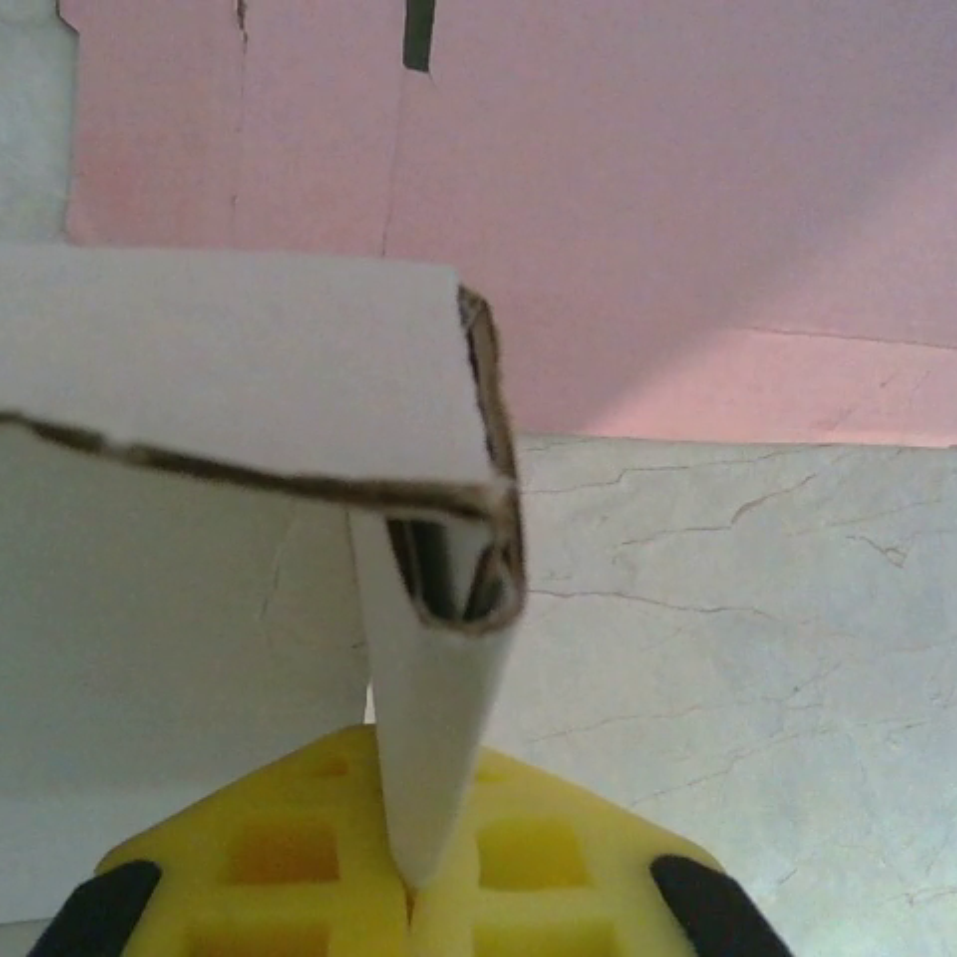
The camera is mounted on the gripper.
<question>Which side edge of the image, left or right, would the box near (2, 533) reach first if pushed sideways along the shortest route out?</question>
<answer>Left.</answer>
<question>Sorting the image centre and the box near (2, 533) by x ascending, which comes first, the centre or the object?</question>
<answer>The object.</answer>
